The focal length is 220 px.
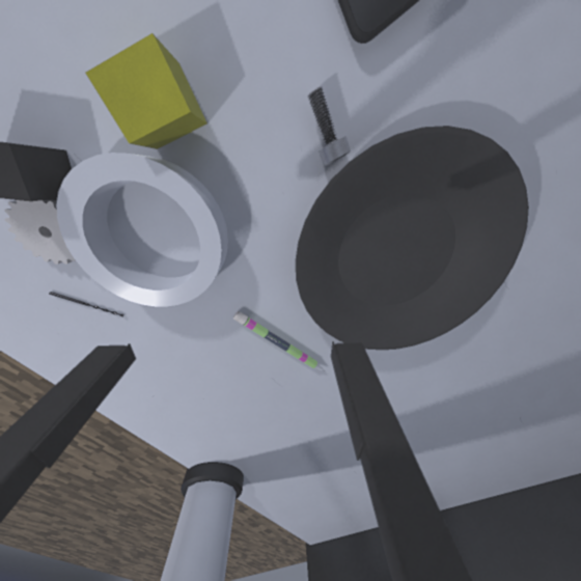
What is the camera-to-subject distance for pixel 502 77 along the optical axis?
141 mm

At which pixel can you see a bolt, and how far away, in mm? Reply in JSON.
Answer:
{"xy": [324, 119], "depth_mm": 137}

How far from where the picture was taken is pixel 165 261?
18.7 centimetres

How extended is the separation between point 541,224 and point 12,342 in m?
0.490

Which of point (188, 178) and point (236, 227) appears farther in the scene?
point (236, 227)

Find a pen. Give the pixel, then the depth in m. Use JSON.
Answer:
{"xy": [276, 340], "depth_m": 0.220}

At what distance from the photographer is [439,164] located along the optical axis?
15.0cm

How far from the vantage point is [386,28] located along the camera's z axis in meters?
0.129

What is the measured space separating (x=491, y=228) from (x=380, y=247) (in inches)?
3.21

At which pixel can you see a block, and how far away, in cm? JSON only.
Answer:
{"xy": [147, 93], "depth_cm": 11.3}

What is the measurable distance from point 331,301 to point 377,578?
1.934 ft

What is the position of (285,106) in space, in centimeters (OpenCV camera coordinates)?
(-0.3, -11.8, 14.3)

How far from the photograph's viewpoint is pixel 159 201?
0.165 metres

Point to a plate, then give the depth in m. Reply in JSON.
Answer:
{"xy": [412, 238], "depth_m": 0.182}

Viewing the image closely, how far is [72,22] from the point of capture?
12.2cm

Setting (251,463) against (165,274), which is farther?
(251,463)

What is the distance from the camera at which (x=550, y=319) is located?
9.17 inches

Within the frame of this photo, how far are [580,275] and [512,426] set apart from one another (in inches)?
9.54

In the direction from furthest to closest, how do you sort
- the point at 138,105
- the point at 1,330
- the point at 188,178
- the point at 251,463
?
the point at 251,463 > the point at 1,330 > the point at 188,178 > the point at 138,105

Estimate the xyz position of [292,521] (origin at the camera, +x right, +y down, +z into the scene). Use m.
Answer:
(0.003, 0.453, 0.439)

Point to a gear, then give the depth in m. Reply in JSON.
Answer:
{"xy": [37, 230], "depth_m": 0.163}

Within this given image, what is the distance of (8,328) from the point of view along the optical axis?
209mm
